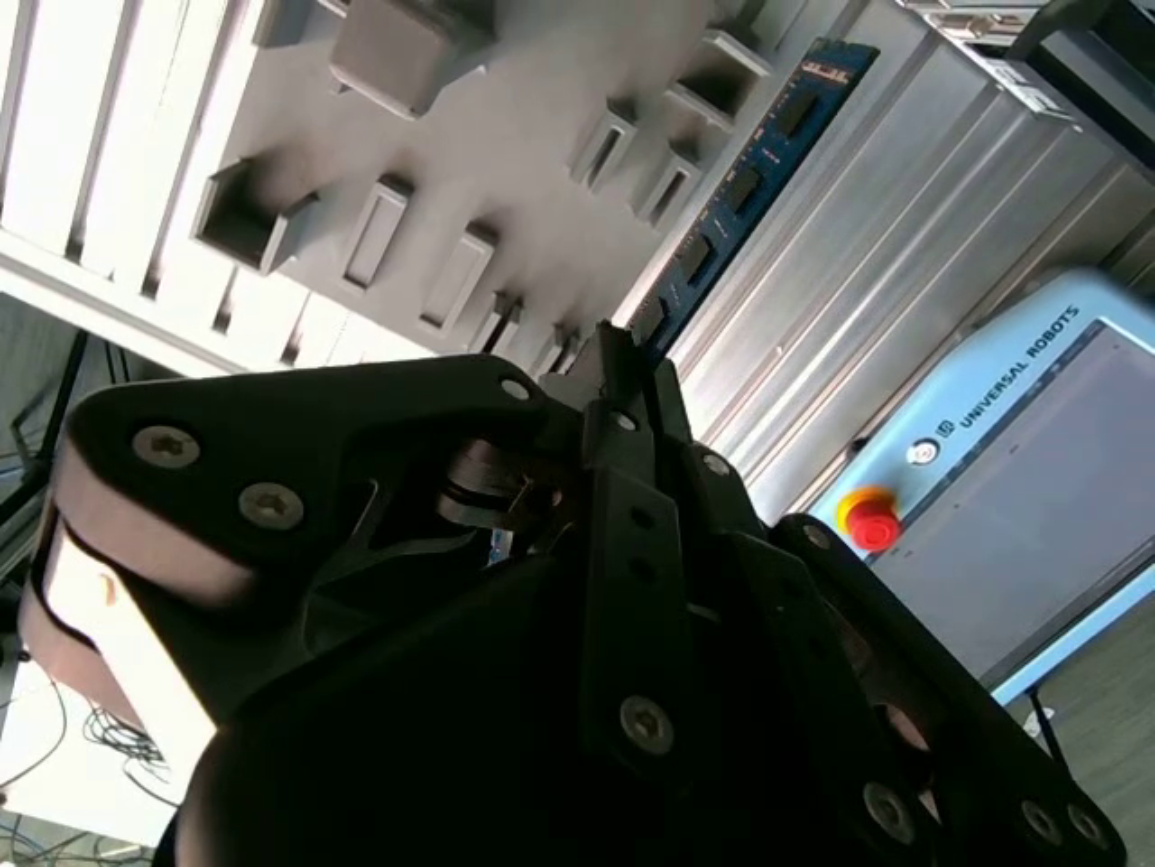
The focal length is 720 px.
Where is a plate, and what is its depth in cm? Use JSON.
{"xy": [489, 127], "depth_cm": 33.8}
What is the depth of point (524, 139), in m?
0.341
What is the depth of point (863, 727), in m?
0.079
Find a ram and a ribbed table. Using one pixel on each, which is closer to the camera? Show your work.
Ram: at (760, 174), depth ≈ 15.2 cm
Ribbed table: at (901, 201), depth ≈ 36.3 cm
Depths: 15.2 < 36.3
Closer: ram
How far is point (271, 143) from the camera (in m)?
0.341
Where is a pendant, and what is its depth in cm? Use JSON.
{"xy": [1011, 486], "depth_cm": 42.2}
